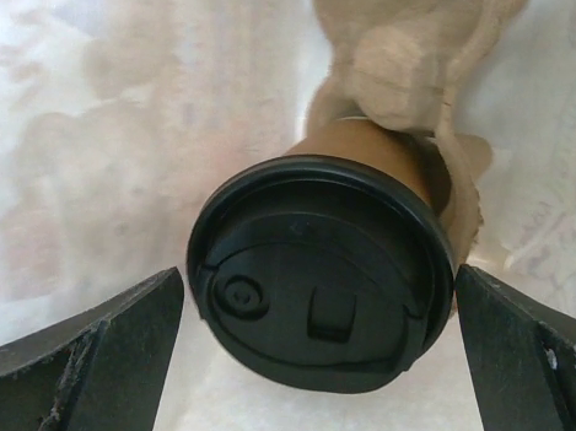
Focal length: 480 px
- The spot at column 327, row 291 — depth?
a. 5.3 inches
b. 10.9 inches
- a
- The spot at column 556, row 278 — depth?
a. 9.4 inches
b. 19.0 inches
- a
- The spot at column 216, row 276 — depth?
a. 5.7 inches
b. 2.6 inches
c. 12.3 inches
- a
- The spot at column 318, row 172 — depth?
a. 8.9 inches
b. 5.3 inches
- b
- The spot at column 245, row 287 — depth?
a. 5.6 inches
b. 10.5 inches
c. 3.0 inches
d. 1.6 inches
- a
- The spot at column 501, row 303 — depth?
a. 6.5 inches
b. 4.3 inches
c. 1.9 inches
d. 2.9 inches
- b
